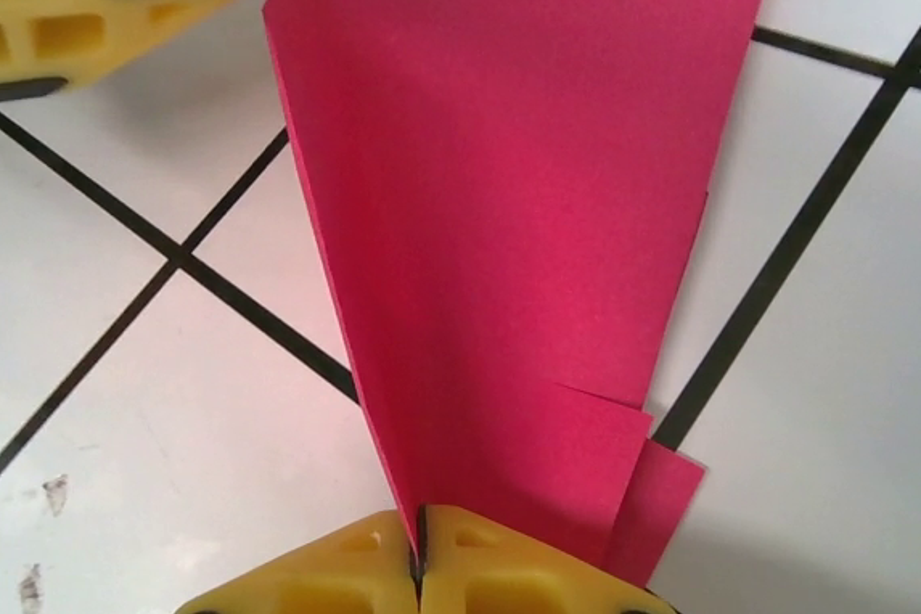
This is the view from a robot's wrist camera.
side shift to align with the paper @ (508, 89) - Right by 1.8 cm.
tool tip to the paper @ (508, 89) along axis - 6.3 cm.
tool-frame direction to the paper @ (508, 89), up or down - Up.
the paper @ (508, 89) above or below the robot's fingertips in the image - Above.
